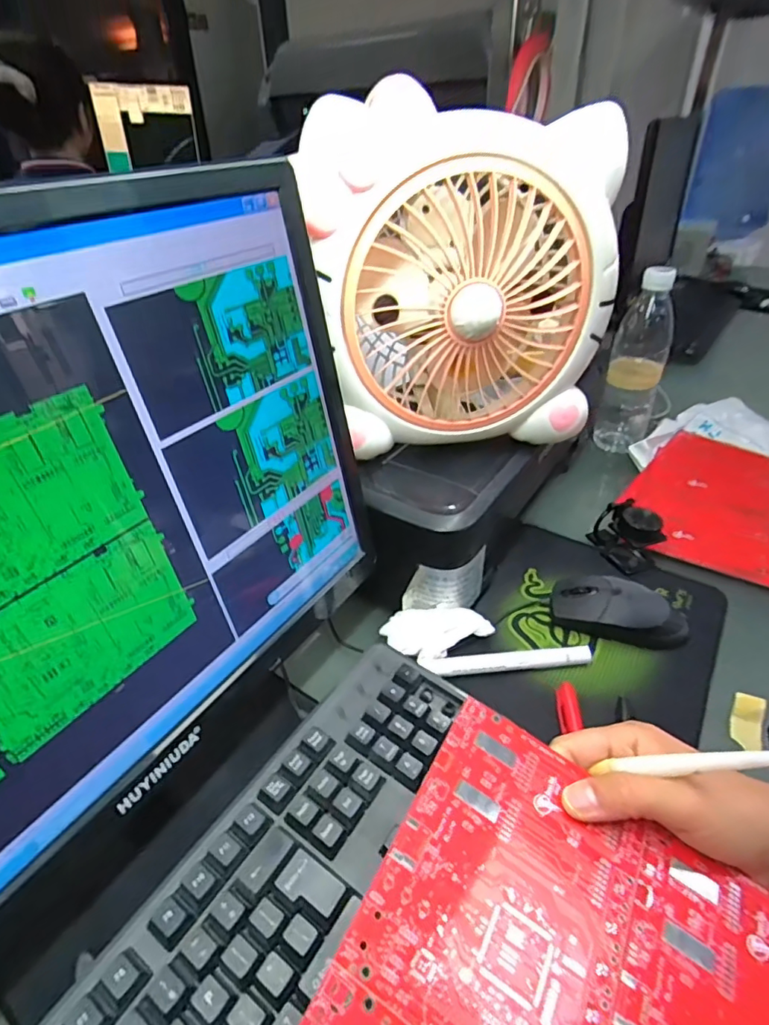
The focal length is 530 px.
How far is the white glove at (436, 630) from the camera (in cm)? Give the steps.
Endpoints: (380, 636), (490, 623)
Physical size: about 9.5 cm
Apparent size = sqrt((490 - 380)^2 + (636 - 623)^2) = 111 px
Distance = focal length * physical size / apparent size = 530 * 9.5 / 111 = 45.4 cm
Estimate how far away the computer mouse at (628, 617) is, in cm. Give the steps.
Endpoints: (550, 598), (688, 627)
Physical size: about 12.6 cm
Apparent size = sqrt((688 - 550)^2 + (627 - 598)^2) = 141 px
Distance = focal length * physical size / apparent size = 530 * 12.6 / 141 = 47.4 cm
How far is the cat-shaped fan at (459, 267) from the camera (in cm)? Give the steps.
Endpoints: (389, 75), (389, 450)
Physical size: about 30.5 cm
Apparent size = 450 - 75 = 375 px
Distance = focal length * physical size / apparent size = 530 * 30.5 / 375 = 43.1 cm
